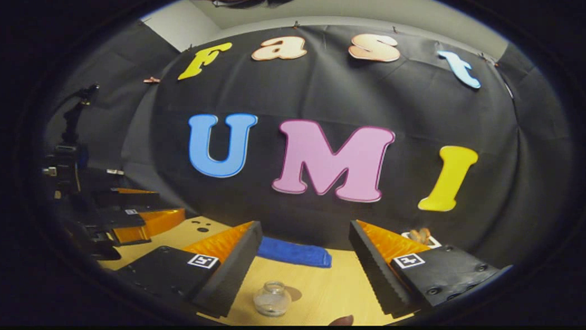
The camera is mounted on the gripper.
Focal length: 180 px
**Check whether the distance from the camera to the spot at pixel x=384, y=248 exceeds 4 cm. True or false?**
true

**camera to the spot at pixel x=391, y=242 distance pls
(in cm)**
Close to 9.7 cm.

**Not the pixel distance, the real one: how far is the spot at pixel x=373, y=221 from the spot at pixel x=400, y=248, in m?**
I'd say 0.508 m.

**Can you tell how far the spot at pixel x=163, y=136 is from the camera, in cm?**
66.7 cm from the camera.

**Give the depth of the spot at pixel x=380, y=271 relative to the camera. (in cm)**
Close to 7.0 cm.

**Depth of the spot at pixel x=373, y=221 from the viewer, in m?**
About 0.530 m.

